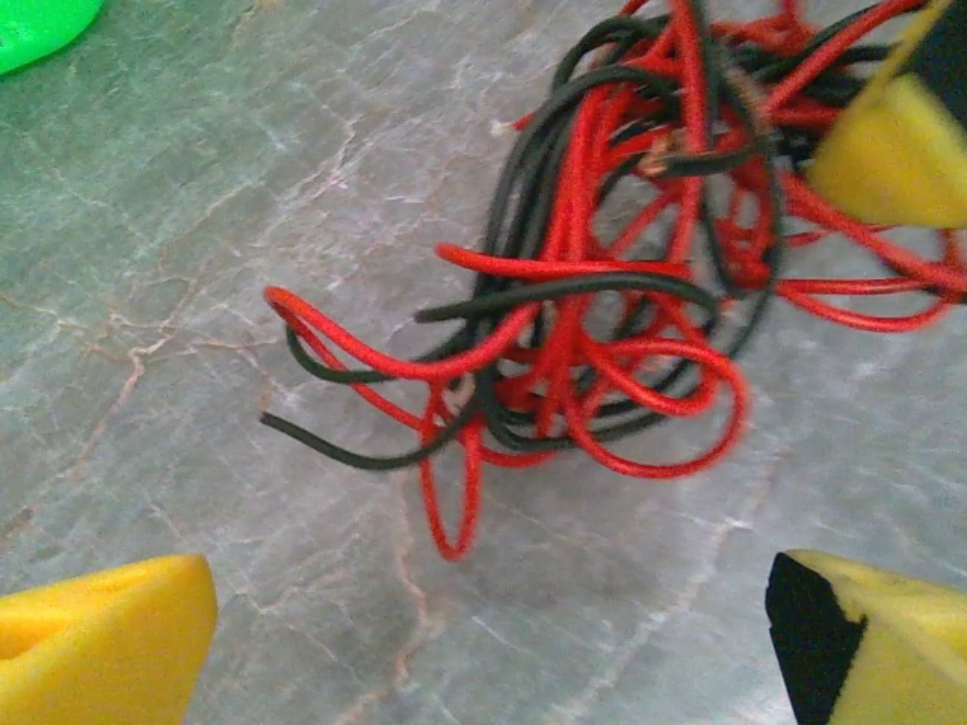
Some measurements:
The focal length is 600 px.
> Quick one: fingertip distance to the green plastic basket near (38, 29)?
roughly 242 millimetres
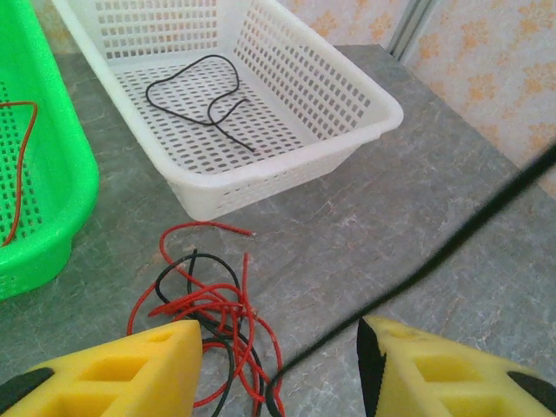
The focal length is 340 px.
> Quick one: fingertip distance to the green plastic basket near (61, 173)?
roughly 247 millimetres
